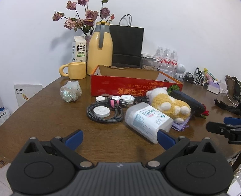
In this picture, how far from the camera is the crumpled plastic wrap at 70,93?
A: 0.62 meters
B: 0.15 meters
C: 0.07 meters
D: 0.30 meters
D
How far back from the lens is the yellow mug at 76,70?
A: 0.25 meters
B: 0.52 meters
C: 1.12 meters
B
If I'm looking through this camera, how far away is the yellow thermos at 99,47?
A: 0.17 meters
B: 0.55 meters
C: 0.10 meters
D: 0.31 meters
B
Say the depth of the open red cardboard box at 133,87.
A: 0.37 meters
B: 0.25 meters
A
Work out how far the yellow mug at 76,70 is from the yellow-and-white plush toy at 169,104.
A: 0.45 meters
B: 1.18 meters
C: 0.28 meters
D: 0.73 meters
A
